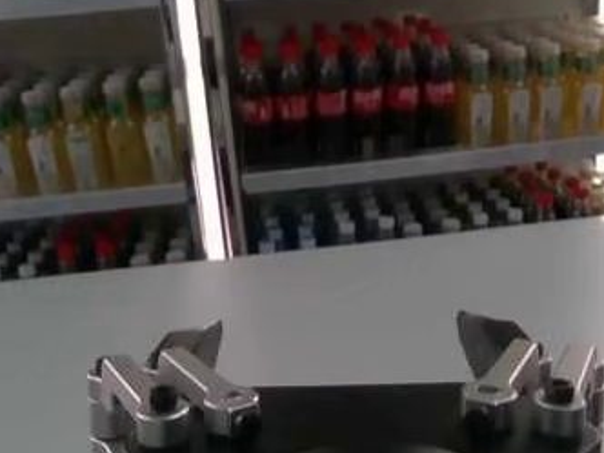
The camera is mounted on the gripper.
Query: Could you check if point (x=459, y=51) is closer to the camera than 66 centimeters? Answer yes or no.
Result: no
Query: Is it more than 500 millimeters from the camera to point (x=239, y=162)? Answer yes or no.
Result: yes
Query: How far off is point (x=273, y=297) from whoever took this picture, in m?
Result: 0.554
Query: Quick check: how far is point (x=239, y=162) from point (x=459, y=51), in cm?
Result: 48.2
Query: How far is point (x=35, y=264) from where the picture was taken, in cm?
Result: 122.4
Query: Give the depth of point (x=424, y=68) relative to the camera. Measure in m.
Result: 1.118
